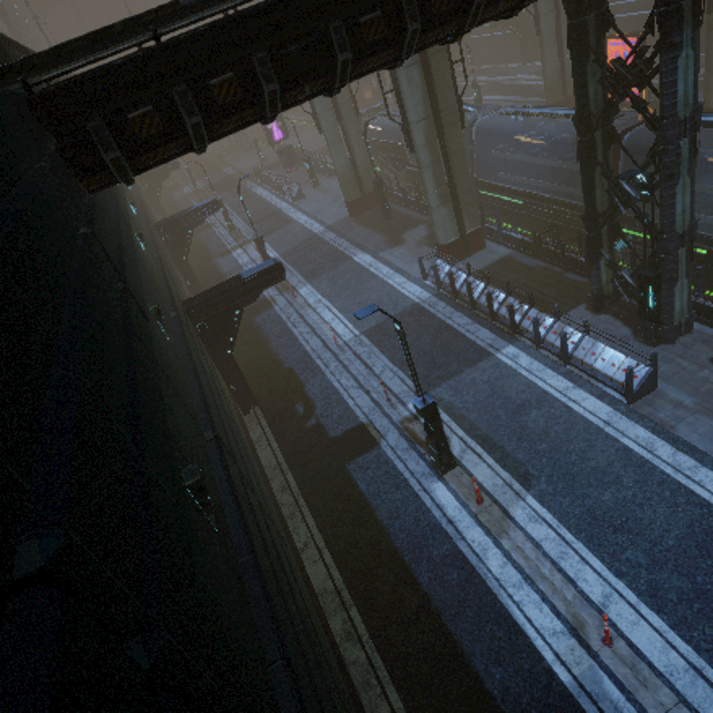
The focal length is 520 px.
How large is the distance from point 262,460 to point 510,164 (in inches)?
692

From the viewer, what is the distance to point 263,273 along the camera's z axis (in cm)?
1732

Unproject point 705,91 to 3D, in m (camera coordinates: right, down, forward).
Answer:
(16.92, -12.96, 25.60)

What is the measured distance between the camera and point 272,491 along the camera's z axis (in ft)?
52.7

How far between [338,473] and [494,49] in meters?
55.4

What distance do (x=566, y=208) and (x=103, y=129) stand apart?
60.9 feet

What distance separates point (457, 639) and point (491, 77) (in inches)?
2121

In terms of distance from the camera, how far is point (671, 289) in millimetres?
14980

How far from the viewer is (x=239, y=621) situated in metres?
5.41

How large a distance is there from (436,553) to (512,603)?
2030 mm

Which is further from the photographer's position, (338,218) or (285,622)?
(338,218)

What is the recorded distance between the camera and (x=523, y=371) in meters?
17.0

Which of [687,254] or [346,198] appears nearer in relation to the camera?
[687,254]

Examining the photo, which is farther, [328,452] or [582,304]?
[582,304]

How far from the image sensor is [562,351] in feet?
53.2

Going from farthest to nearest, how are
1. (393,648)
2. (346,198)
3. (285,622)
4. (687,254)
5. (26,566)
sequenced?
(346,198), (687,254), (393,648), (285,622), (26,566)

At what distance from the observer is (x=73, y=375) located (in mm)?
3497

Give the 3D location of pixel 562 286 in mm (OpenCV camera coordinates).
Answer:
(7695, -2687, 19913)

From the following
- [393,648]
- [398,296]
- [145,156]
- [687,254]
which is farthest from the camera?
[398,296]

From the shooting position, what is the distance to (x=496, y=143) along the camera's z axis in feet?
78.0

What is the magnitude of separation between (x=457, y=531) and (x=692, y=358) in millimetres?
8534

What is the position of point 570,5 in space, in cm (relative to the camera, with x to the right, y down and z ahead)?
(531, -876, 1277)

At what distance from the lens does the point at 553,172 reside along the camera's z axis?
23242mm
